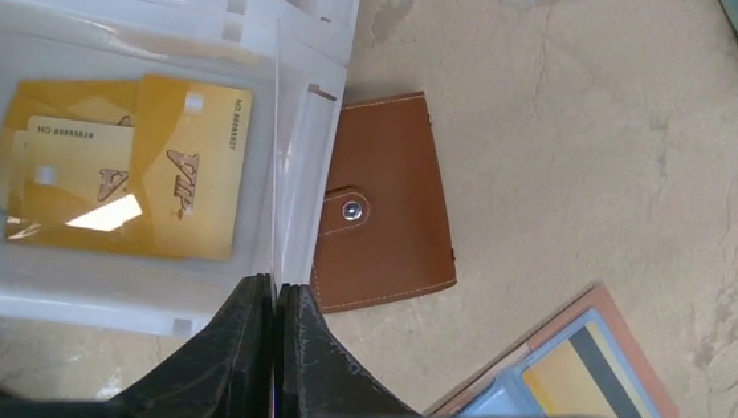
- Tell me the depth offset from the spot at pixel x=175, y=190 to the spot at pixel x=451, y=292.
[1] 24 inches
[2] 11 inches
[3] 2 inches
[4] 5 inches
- [3] 2 inches
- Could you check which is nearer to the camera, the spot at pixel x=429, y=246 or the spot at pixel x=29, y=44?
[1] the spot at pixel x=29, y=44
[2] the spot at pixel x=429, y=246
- [1] the spot at pixel x=29, y=44
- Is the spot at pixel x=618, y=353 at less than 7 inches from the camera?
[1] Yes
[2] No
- [2] No
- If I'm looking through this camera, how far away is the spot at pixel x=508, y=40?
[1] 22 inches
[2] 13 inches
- [2] 13 inches
